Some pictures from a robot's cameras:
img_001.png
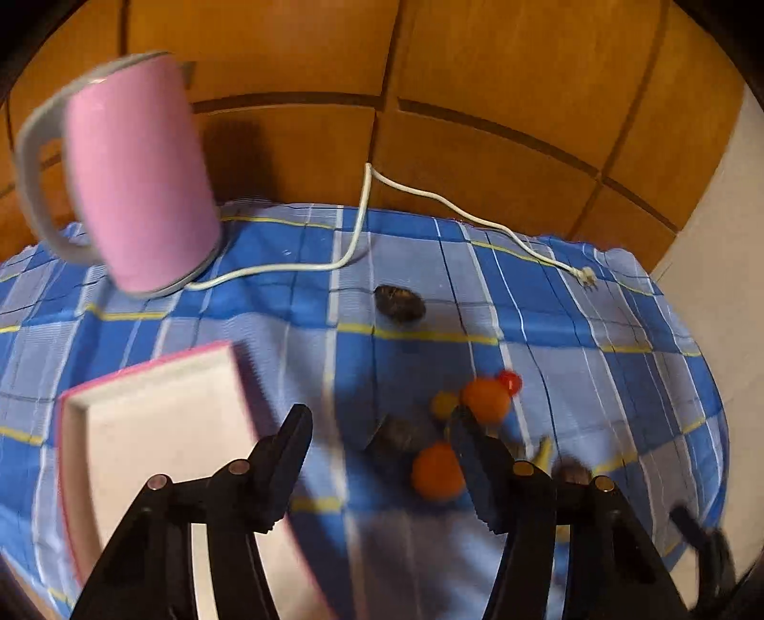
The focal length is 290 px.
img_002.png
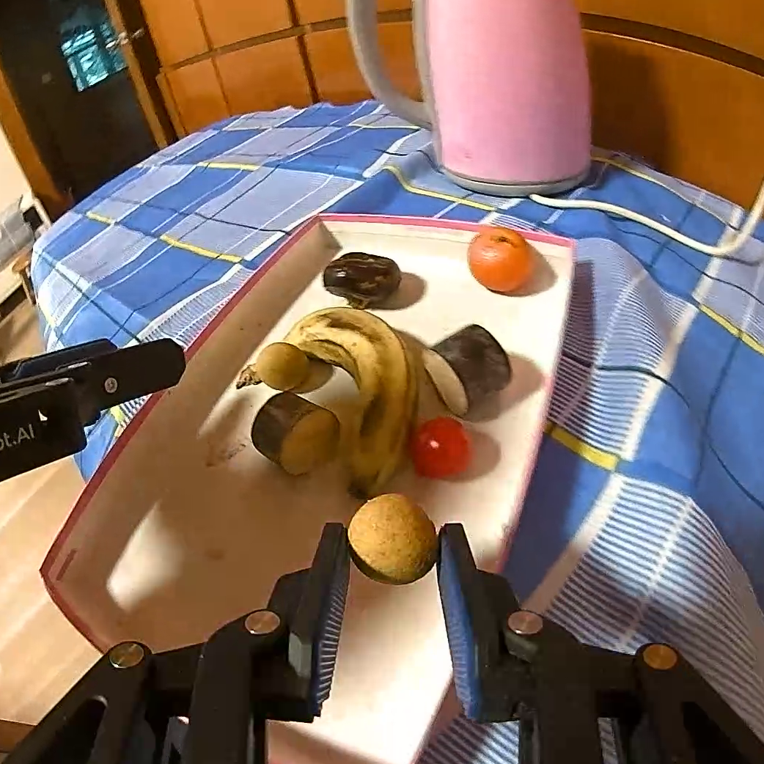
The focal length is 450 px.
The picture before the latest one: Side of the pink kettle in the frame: left.
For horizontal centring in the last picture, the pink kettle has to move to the left.
